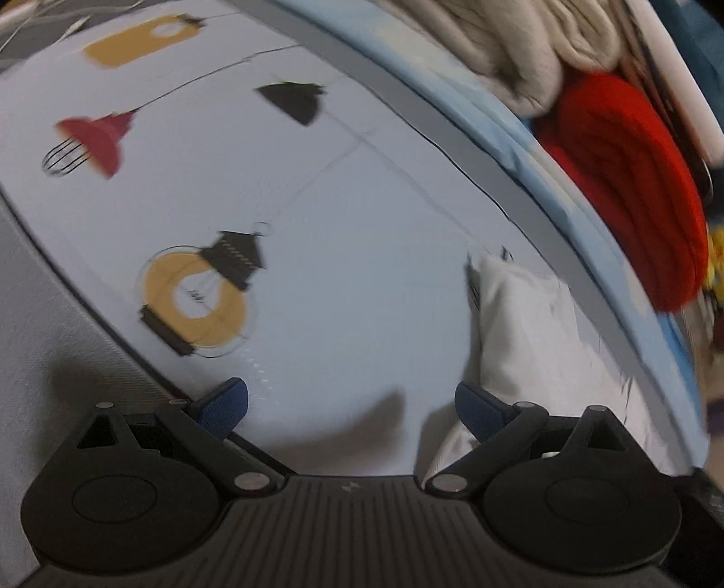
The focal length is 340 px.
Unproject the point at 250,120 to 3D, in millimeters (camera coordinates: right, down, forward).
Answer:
(-76, -134, 214)

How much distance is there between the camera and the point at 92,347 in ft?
0.407

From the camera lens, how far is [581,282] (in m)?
0.386

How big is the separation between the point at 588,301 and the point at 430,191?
0.291 metres

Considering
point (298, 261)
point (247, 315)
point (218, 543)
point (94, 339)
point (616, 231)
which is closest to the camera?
point (218, 543)

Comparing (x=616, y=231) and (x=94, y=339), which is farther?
(x=616, y=231)

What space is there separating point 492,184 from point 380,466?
320mm

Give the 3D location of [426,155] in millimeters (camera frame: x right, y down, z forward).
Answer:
(72, -142, 300)

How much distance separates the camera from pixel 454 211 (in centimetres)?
28.5

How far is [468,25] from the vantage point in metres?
0.382

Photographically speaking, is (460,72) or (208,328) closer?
(208,328)

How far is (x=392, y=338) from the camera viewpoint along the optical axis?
0.678 feet

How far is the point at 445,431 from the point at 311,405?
0.306ft

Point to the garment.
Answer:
(521,326)

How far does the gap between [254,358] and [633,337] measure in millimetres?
612

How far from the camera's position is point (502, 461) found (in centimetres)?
6.6

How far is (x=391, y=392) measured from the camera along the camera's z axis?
0.633 feet

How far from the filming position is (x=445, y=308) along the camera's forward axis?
0.778 ft
